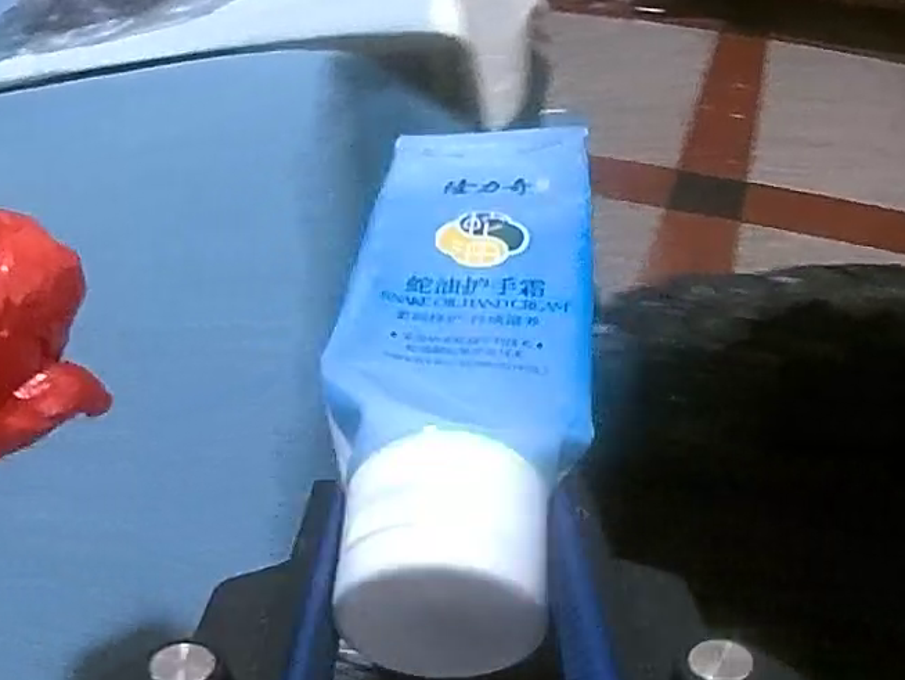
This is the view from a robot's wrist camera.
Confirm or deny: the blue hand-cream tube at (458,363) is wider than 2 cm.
Yes.
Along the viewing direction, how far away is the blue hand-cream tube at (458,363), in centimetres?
Approx. 13.9 cm.
